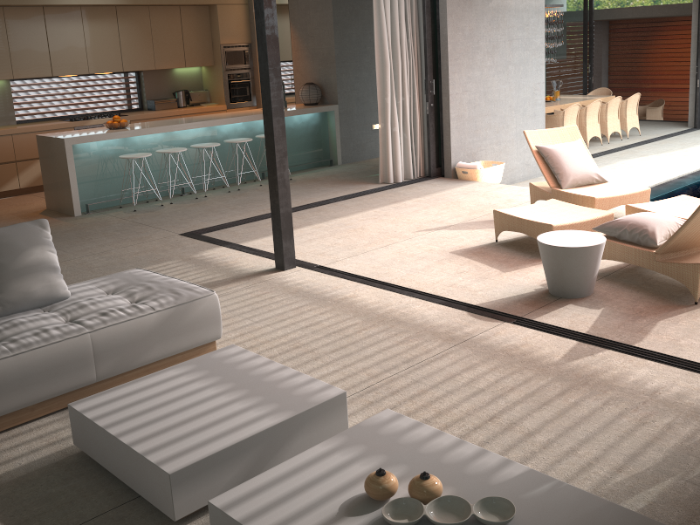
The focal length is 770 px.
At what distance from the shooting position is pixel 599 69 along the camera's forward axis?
21.3 m

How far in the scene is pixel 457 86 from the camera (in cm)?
982

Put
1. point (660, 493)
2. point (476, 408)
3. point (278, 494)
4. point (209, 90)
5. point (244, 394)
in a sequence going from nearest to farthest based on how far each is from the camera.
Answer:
1. point (278, 494)
2. point (660, 493)
3. point (244, 394)
4. point (476, 408)
5. point (209, 90)

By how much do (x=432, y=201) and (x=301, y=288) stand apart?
127 inches

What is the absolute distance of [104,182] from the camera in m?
9.29

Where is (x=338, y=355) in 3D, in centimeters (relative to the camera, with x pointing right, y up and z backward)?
(-7, -54, -459)

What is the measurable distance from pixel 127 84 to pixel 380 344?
8.84 m

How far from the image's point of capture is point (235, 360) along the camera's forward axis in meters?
3.97

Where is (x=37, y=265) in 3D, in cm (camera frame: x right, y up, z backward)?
(-179, -1, -451)

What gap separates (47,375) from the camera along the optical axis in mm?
3986

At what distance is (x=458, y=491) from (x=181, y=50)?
10543mm

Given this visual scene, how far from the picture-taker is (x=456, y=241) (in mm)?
6986

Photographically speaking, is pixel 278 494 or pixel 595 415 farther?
pixel 595 415

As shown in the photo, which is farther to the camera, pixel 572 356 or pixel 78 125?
pixel 78 125

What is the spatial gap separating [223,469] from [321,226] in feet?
16.0

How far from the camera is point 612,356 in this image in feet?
14.2

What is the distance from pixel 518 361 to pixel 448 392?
54cm

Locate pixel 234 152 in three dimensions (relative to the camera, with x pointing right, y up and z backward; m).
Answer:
(-1.52, 1.46, -10.16)

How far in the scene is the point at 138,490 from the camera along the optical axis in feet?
10.6

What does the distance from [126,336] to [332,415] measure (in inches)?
54.0

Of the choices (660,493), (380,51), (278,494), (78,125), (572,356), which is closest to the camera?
(278,494)

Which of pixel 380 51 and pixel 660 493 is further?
pixel 380 51

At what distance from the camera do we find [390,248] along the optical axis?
6.89 meters
